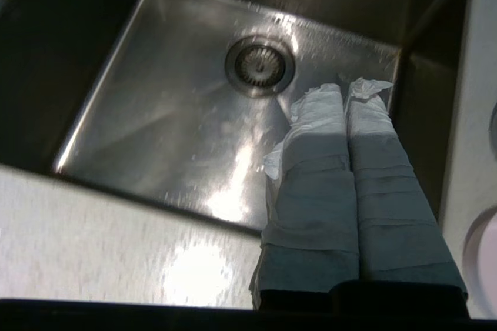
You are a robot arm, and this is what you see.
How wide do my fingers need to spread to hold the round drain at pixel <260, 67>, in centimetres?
Around 11.2 centimetres, I'd say.
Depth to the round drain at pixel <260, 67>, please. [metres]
It's 0.617 metres away.
